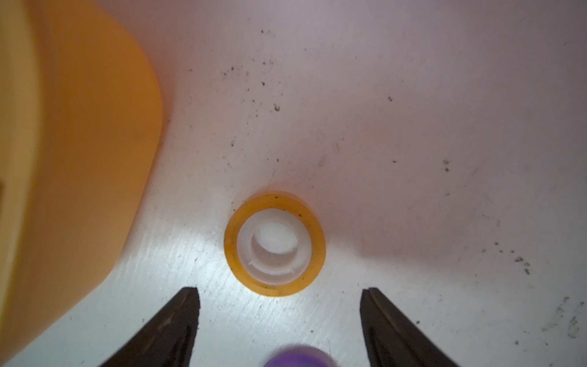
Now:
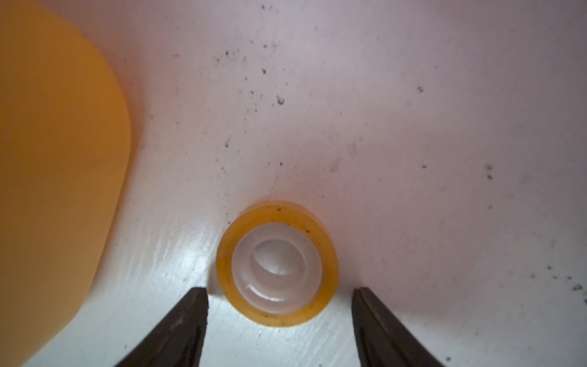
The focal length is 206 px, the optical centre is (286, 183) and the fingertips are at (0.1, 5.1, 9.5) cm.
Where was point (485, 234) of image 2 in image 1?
[444, 217]
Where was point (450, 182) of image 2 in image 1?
[416, 174]
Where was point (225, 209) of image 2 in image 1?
[231, 198]
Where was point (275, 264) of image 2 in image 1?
[273, 244]
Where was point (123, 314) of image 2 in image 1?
[141, 291]
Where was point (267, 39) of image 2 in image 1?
[265, 57]
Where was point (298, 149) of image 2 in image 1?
[291, 148]
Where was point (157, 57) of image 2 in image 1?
[175, 71]
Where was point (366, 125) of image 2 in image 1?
[347, 128]
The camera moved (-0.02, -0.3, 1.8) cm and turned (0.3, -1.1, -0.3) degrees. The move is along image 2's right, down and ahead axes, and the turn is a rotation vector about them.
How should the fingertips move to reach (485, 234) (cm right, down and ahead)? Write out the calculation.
In image 1: (444, 217)
Lens distortion: small
Corrected for the turn = (444, 217) rotated by (-0.3, 1.1, 0.3) degrees = (450, 219)
Parallax in x = 450 - 485 = -35 px
Pixels from centre = 450 - 286 = 164 px
Depth = (focal length * move right - pixels from centre * move ahead) / parallax = (206 * (-0.02) - 164 * 1.8) / (-35) = (-4.12 - 295.2) / (-35) = -299.32 / (-35) = 8.6 cm
Right of the camera = (x - centre x) * depth / focal length = (485 - 286) * 8.6 / 206 = 8.3 cm
Down from the camera = (y - centre y) * depth / focal length = (234 - 183) * 8.6 / 206 = 2.1 cm
From the fingertips = (right, down, depth) - fingertips = (8.3, 2.1, 8.6) - (0.1, 5.1, 9.5) = (8.2, -3.0, -0.9) cm
Is that point where the fingertips would close? no
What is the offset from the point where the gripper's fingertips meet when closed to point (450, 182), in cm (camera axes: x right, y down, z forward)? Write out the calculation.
In image 1: (416, 174)
Lens distortion: small
Corrected for the turn = (416, 174) rotated by (-0.3, 1.1, 0.3) degrees = (422, 176)
Parallax in x = 422 - 450 = -28 px
Pixels from centre = 422 - 286 = 136 px
Depth = (focal length * move right - pixels from centre * move ahead) / parallax = (206 * (-0.02) - 136 * 1.8) / (-28) = (-4.12 - 244.8) / (-28) = -248.92 / (-28) = 8.9 cm
Right of the camera = (x - centre x) * depth / focal length = (450 - 286) * 8.9 / 206 = 7.1 cm
Down from the camera = (y - centre y) * depth / focal length = (182 - 183) * 8.9 / 206 = 0.0 cm
From the fingertips = (right, down, depth) - fingertips = (7.1, 0.0, 8.9) - (0.1, 5.1, 9.5) = (7.0, -5.1, -0.6) cm
Is that point where the fingertips would close? no
